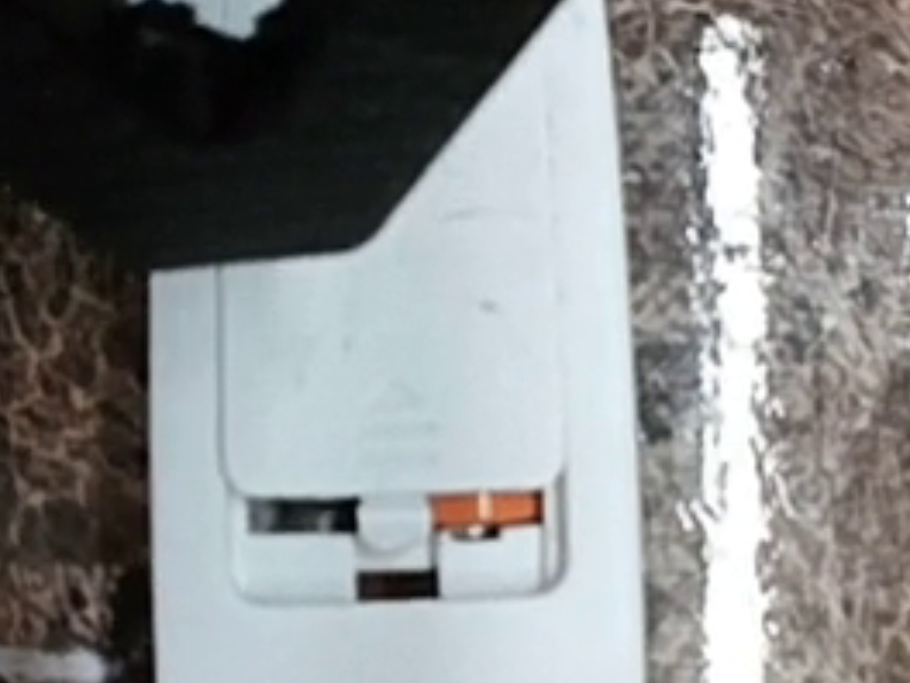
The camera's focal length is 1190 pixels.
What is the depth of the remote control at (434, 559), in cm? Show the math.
Actual span ≈ 3.4 cm
Edges: (155, 567), (641, 554)
Span in pixels = sqrt((641 - 155)^2 + (567 - 554)^2) = 486 px
Distance = focal length * actual span / span in pixels = 1190 * 3.4 / 486 = 8.3 cm
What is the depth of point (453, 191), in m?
0.085
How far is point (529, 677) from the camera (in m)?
0.080
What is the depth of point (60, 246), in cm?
10.6
